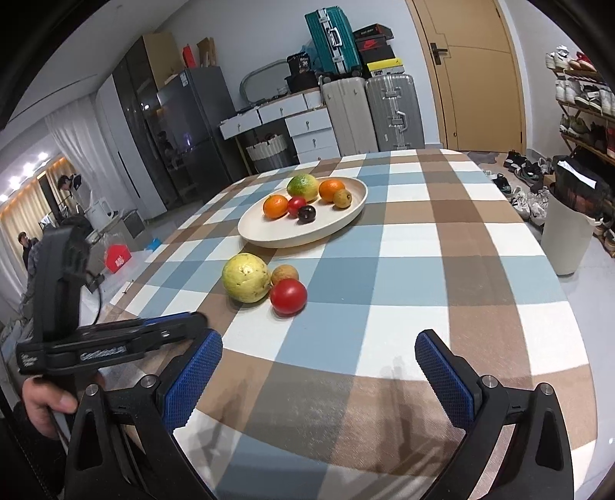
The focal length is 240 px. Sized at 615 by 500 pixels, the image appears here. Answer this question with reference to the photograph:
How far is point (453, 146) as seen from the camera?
2100 millimetres

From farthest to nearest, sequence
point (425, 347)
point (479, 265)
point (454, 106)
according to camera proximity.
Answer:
point (454, 106) → point (479, 265) → point (425, 347)

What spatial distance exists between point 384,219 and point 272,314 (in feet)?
0.636

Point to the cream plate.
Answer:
[269, 233]

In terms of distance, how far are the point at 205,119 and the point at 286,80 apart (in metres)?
0.921

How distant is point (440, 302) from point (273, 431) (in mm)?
168

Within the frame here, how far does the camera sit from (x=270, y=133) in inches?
85.30

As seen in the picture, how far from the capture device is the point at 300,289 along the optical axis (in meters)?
0.212

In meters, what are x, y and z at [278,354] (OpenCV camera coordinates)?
(-0.033, 0.075, 0.187)

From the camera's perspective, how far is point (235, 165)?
230.2 centimetres

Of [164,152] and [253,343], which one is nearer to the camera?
[253,343]

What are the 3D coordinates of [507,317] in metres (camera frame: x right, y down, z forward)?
(0.157, 0.043, 0.146)

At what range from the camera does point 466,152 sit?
6.640 ft

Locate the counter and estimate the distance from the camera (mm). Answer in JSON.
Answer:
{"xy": [403, 246], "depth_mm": 252}

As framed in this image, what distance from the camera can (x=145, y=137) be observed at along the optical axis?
6.658 feet

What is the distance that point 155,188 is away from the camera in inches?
101.00

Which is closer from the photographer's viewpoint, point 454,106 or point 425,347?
point 425,347

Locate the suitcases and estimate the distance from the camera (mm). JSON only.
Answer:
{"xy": [390, 111], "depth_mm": 1607}

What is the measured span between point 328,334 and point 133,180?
12.489 feet

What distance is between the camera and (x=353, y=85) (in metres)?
1.552
